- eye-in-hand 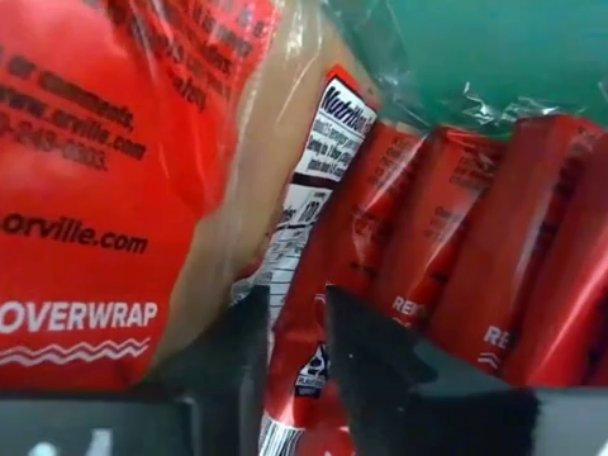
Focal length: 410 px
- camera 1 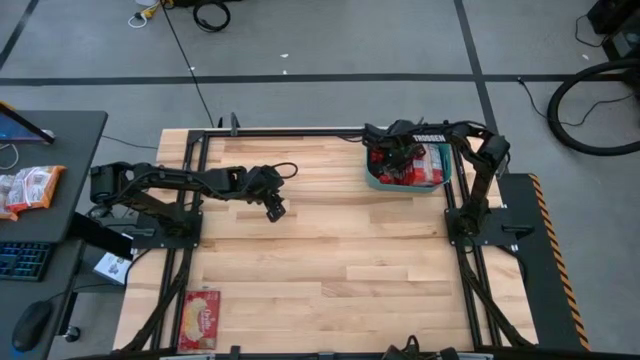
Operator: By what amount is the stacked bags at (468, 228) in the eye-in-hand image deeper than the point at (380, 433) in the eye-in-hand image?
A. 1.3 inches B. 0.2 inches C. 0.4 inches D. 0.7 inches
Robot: A.
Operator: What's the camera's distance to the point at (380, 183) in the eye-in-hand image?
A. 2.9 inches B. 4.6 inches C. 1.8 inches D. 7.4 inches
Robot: B.
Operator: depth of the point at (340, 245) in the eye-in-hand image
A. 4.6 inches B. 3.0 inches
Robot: A.
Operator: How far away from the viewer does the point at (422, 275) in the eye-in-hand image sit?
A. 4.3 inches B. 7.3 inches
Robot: A.
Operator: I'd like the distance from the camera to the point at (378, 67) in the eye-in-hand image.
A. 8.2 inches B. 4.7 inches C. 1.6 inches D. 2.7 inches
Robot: B.
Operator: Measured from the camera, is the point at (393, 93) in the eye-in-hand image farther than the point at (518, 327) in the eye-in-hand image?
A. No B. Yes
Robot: B.
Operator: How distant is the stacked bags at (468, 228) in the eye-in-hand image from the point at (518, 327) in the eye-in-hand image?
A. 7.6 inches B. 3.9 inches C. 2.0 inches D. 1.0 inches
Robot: D.
